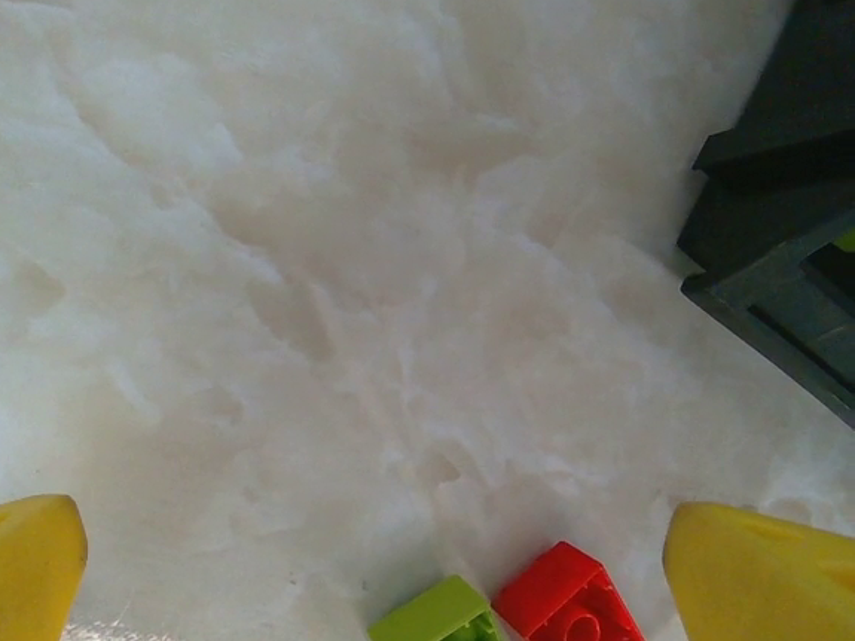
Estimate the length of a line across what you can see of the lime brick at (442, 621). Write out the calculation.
Actual size ~ 3.3 cm
Endpoints: (379, 621), (495, 621)
Size in the image = 495 - 379 = 116 px
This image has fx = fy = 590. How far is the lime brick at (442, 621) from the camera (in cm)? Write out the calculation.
Distance = focal length * actual size / size in the image = 590 * 3.3 / 116 = 16.8 cm
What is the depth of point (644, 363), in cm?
20.2
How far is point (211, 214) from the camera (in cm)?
15.5
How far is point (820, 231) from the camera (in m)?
0.150
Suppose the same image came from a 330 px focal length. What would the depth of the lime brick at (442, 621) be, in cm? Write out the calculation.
Distance = focal length * actual size / size in the image = 330 * 3.3 / 116 = 9.4 cm
